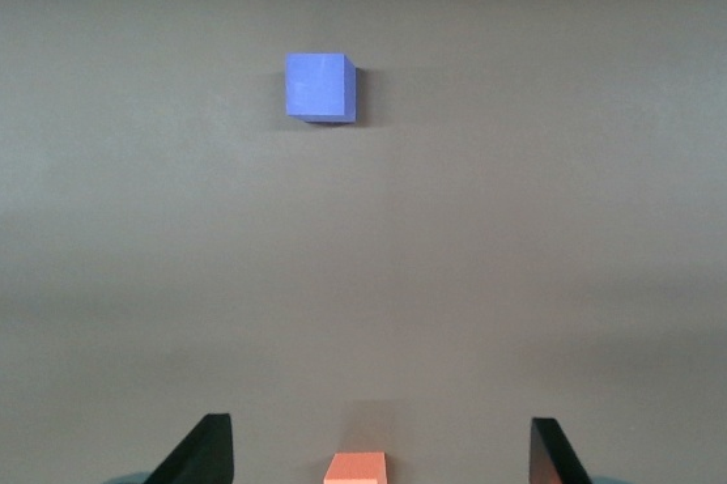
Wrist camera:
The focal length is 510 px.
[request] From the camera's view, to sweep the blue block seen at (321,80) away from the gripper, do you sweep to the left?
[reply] yes
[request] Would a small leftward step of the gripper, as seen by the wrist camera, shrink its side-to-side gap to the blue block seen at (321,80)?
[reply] yes
